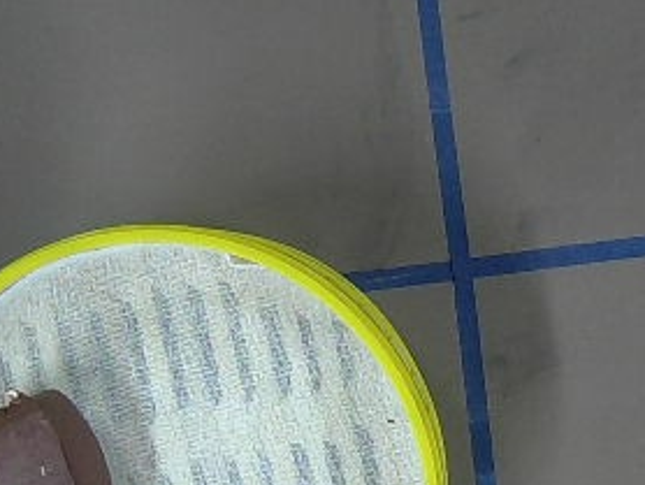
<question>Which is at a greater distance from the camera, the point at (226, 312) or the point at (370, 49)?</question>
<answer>Farther: the point at (370, 49)</answer>
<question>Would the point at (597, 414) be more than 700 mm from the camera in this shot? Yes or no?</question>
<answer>no</answer>
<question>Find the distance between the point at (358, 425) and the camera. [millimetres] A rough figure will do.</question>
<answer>Roughly 436 mm from the viewpoint.</answer>
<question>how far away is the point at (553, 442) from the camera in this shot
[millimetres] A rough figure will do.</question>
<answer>Somewhere near 515 mm.</answer>
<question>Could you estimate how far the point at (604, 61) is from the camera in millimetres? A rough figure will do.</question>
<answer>514 mm, roughly.</answer>
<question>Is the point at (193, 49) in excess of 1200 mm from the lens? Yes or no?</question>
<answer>no</answer>
